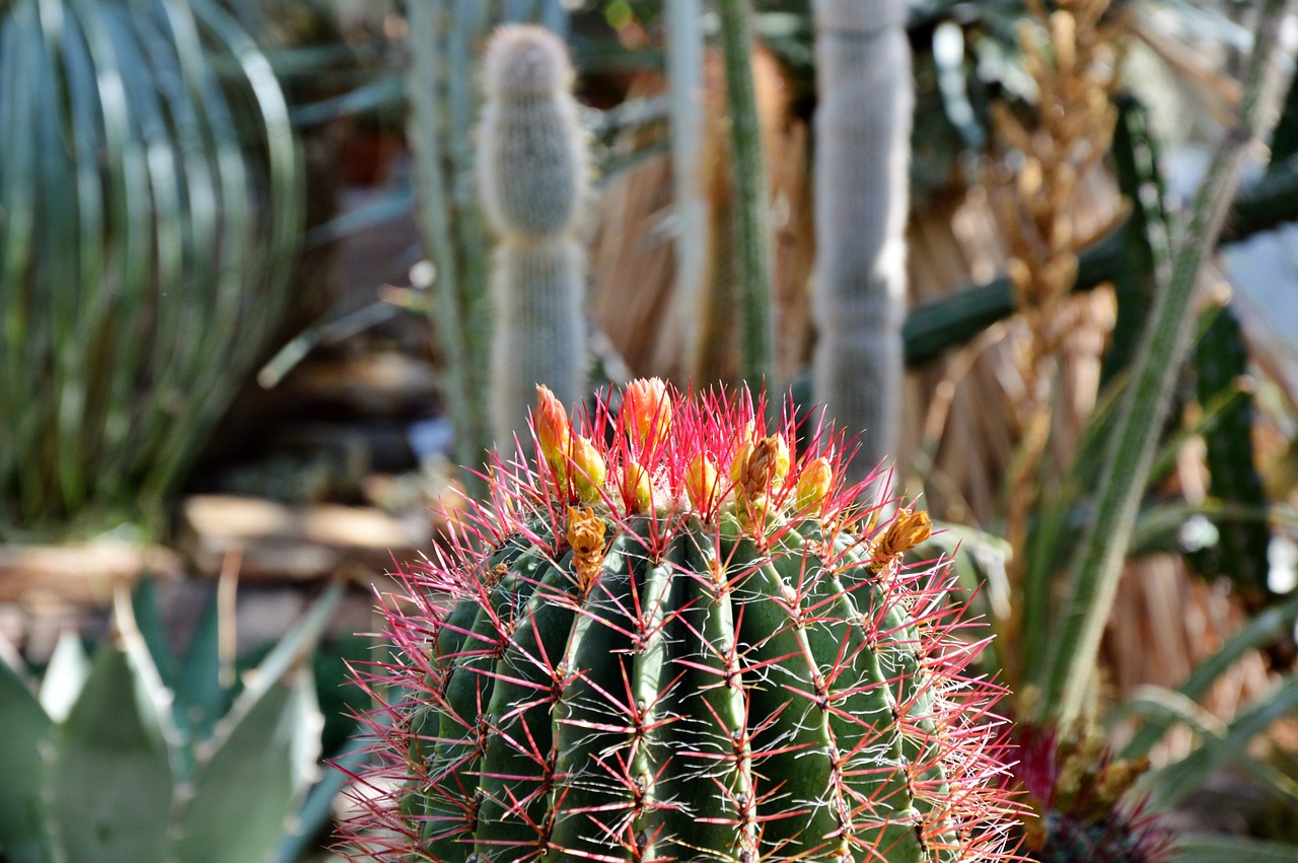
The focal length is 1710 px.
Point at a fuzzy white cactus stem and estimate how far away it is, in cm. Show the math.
Location: (532, 223)
Edges: (524, 24), (524, 437)
Apparent size = 437 - 24 = 413 px
Physical size ≈ 28.8 cm
Distance = focal length · physical size / apparent size = 1710 · 28.8 / 413 = 119.2 cm
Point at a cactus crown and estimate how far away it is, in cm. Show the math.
Location: (679, 661)
Edges: (373, 666), (996, 692)
Apparent size = √((996 - 373)² + (692 - 666)²) = 624 px
Physical size ≈ 28.6 cm
Distance = focal length · physical size / apparent size = 1710 · 28.6 / 624 = 78.4 cm
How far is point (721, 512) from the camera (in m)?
0.802
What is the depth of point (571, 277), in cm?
121.3
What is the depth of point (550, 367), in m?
1.192
